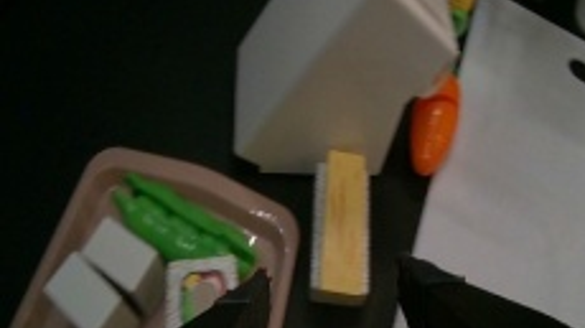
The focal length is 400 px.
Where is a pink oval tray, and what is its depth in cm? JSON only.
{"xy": [62, 219], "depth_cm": 25.4}
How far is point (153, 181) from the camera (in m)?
0.273
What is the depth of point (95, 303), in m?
0.212
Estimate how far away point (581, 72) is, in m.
0.393
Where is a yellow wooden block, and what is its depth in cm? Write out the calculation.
Location: (342, 225)
Endpoints: (314, 227), (367, 227)
Span in the image = 367 - 314 = 53 px
True span ≈ 3.5 cm
Distance = focal length * true span / span in the image = 400 * 3.5 / 53 = 26.4 cm
